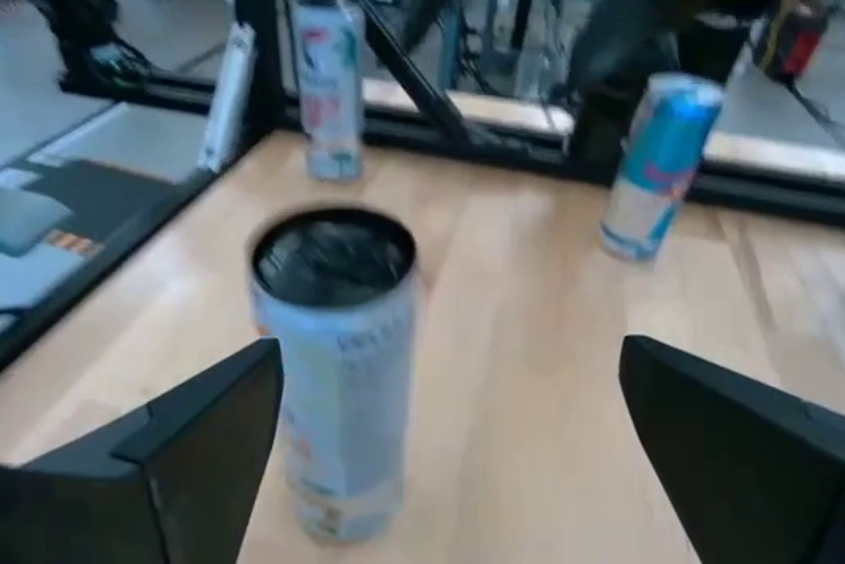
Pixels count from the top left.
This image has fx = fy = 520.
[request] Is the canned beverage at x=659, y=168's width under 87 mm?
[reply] yes
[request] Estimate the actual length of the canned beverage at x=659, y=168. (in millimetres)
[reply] 138 mm
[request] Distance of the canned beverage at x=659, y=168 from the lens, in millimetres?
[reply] 372 mm
